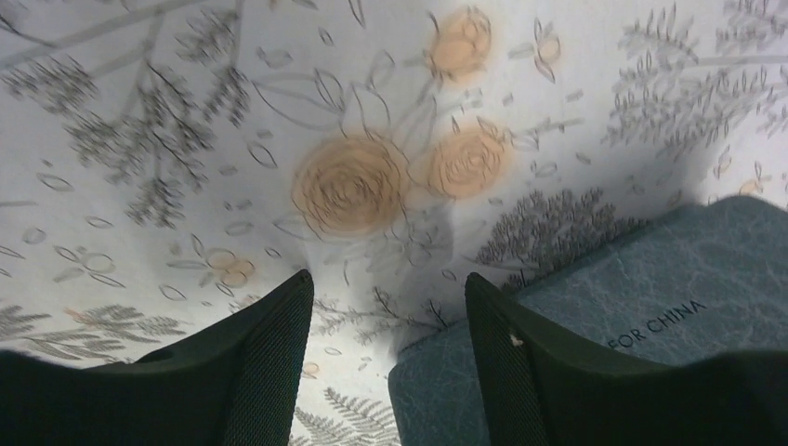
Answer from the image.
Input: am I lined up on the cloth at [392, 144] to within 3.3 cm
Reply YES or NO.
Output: NO
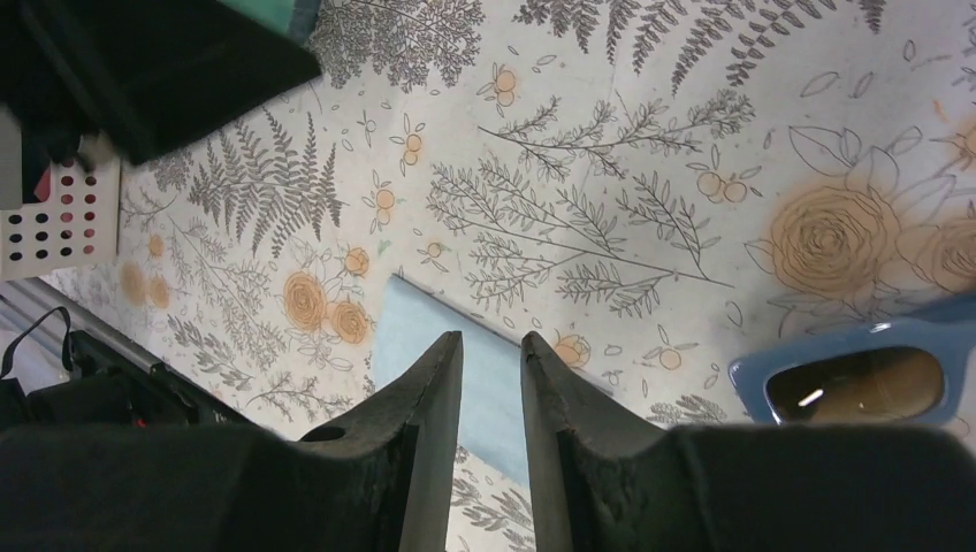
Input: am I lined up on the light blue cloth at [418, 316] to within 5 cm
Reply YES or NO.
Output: NO
